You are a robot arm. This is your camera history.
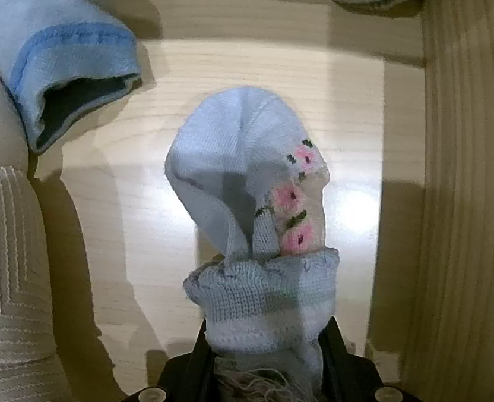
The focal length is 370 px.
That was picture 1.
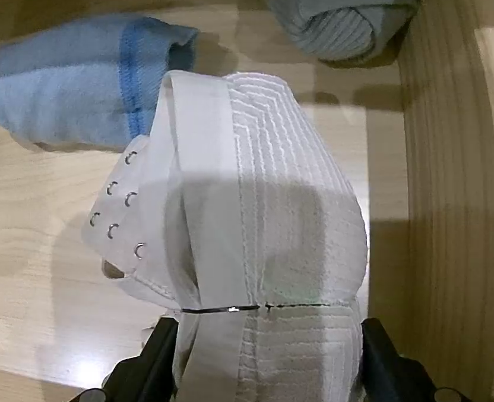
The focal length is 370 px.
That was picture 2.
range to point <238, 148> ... 9.1 cm
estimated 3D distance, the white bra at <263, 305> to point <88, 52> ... 12.7 cm
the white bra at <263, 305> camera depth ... 8.4 cm
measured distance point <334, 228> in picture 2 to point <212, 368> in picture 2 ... 4.7 cm
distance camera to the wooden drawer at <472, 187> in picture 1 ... 10.5 cm
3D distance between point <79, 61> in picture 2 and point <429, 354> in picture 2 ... 19.3 cm
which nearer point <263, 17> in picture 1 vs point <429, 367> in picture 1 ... Point <429, 367> in picture 1
